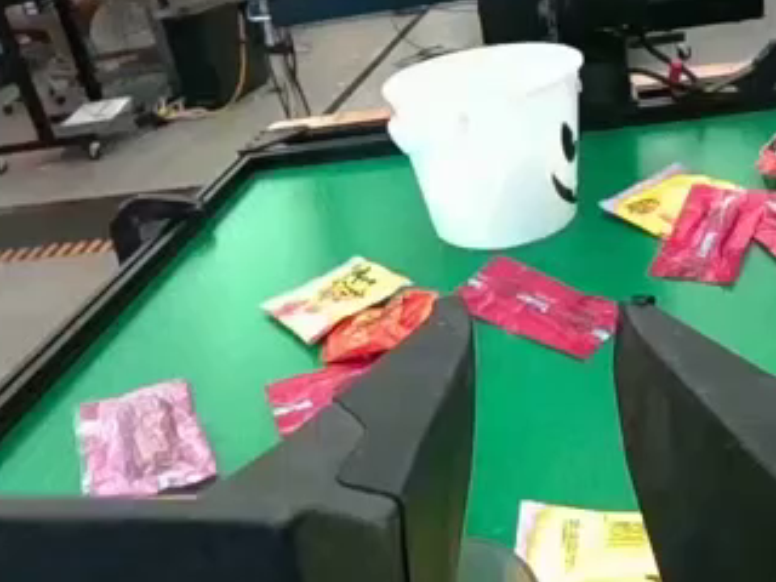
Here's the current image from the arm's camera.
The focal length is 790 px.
Prompt: Would cropping away the right half of this picture keep the yellow candy packet at x=648, y=204 in view?
Response: No

Prompt: For the longest reach from an image edge to the yellow candy packet at x=648, y=204, should the arm enter from the left or right edge?
Response: Left

